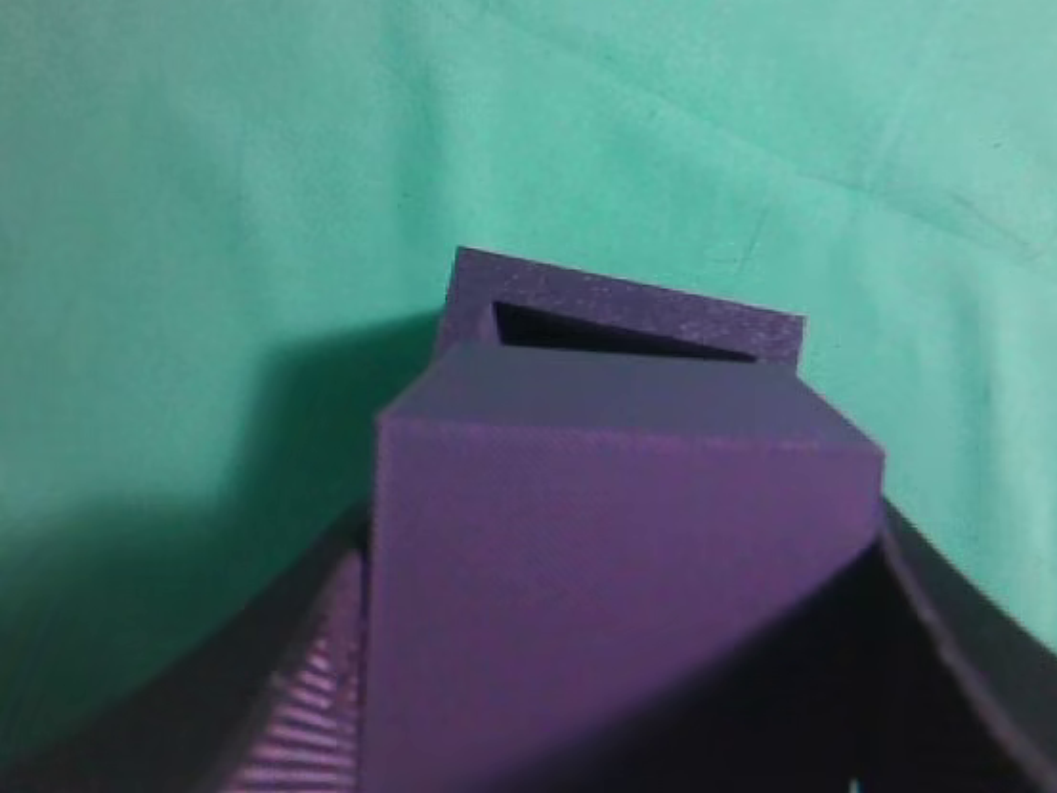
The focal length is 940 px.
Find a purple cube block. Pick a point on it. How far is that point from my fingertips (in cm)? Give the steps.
Where the fingertips would meet: at (606, 496), depth ~ 12.1 cm
Purple cube block: at (597, 520), depth ~ 9.8 cm
Ahead = object depth - fingertip depth = 9.8 - 12.1 = -2.3 cm
Right of the fingertips ~ -0.1 cm
Down from the fingertips ~ -0.2 cm
Straight-line distance = sqrt(ahead**2 + right**2 + down**2) = sqrt((-2.3)**2 + (-0.1)**2 + (-0.2)**2) = 2.3 cm
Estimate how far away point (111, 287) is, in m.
0.304
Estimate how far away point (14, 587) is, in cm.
29.5
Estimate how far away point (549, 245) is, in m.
0.291
